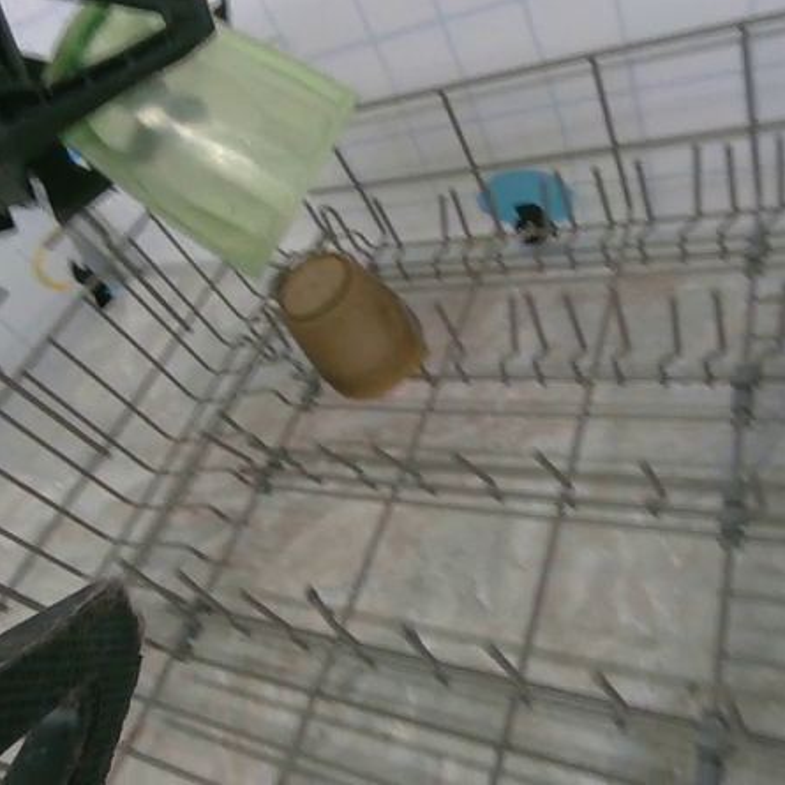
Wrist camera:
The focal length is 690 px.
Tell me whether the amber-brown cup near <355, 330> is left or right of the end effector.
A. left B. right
A

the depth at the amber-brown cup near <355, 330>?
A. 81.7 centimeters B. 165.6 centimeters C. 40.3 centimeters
C

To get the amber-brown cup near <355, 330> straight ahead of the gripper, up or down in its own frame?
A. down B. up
A

